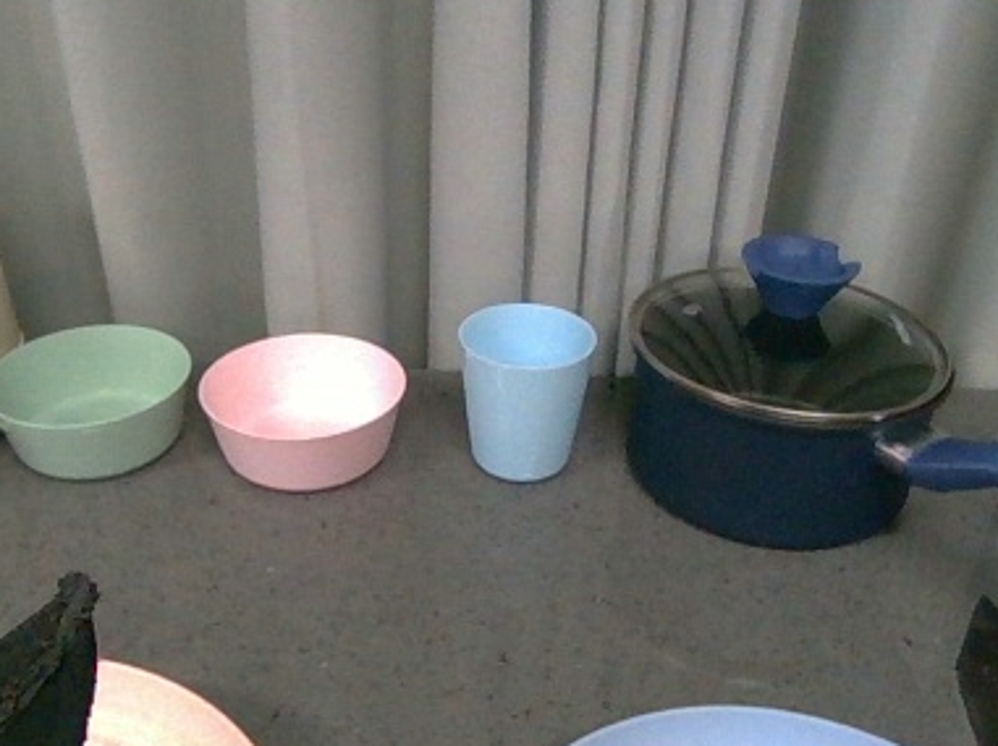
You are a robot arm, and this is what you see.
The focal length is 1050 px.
<question>My fingers vs the dark blue pot at pixel (787, 422): how far apart, left to right?
(a) 15.6 cm to the left
(b) 15.6 cm to the right</question>
<answer>b</answer>
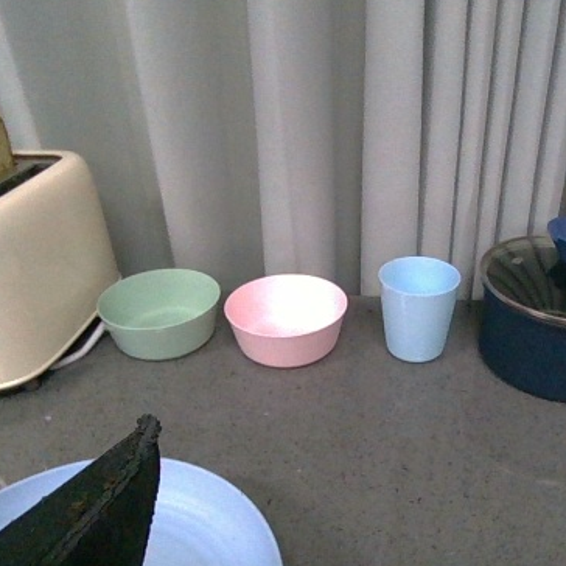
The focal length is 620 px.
<question>My fingers vs the light blue plate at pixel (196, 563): how far apart, left to right?
(a) 10.8 cm to the right
(b) 10.8 cm to the left</question>
<answer>b</answer>
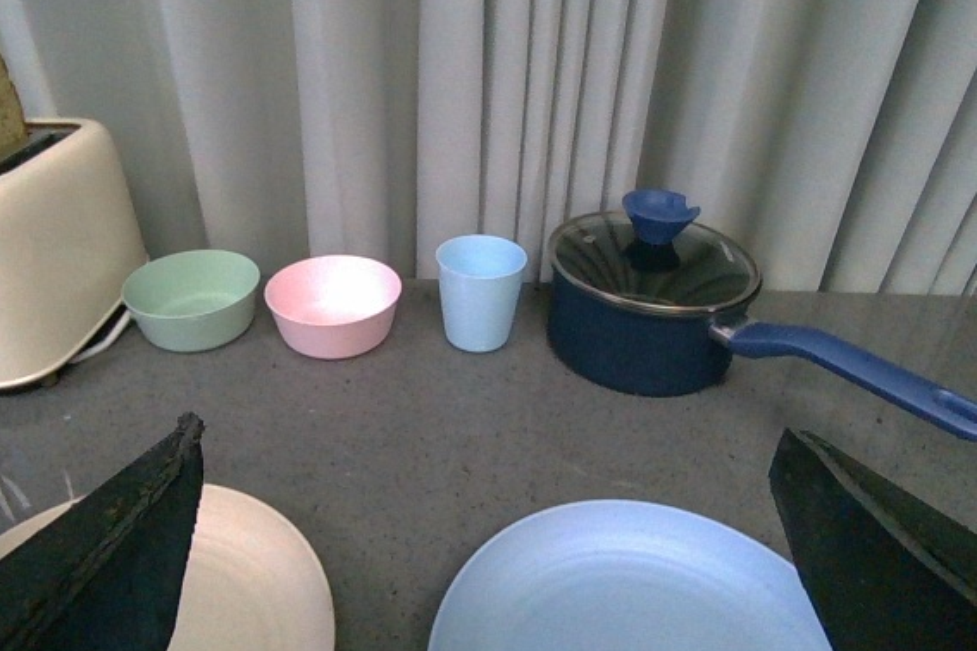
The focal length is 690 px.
<question>My fingers vs the light blue plate at pixel (633, 605): how far apart, left to right?
(a) 10.5 cm to the left
(b) 10.5 cm to the right</question>
<answer>b</answer>
